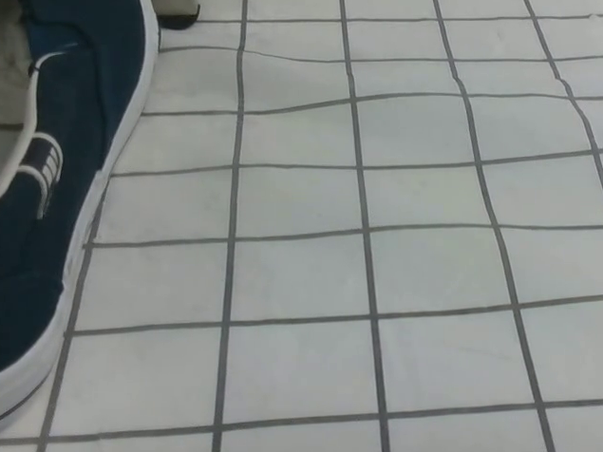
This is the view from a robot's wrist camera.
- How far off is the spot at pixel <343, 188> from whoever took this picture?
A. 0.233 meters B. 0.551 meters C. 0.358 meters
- C
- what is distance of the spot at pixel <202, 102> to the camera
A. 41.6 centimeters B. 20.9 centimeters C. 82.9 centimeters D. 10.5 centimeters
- A
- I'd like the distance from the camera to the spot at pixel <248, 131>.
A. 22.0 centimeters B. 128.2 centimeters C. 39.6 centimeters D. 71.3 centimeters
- C
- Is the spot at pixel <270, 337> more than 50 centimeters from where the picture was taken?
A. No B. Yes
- A
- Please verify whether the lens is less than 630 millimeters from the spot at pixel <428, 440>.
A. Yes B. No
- A
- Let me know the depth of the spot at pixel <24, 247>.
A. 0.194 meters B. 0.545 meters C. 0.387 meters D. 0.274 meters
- D
